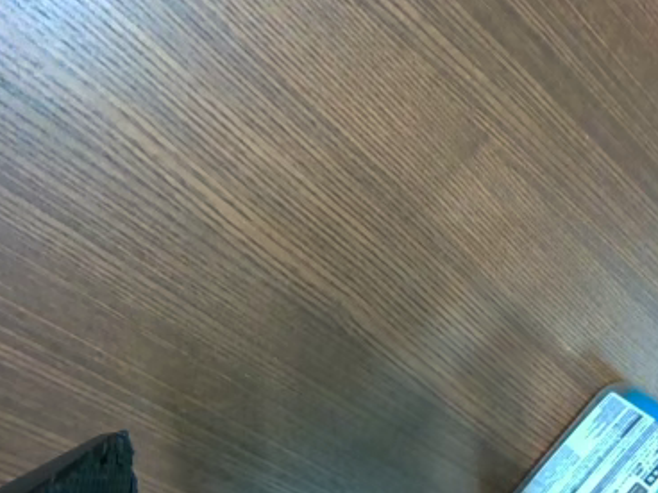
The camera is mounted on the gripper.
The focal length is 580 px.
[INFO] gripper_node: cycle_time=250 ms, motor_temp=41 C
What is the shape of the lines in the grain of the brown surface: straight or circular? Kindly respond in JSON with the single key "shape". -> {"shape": "straight"}
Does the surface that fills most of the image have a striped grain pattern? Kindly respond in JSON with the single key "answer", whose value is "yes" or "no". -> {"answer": "yes"}
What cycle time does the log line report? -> The log line reports a cycle time of 250 ms.
How far is the spot at 655,127 from me, looking through this camera? Reply in plain English. -> Around 0.254 meters.
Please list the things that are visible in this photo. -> A brown wood-grain surface, a blue and white object with printed markings, and part of a dark object at the edge are visible.
What's the depth to the blue box @ 605,490? Reply in plain English. -> Somewhere near 0.247 meters.
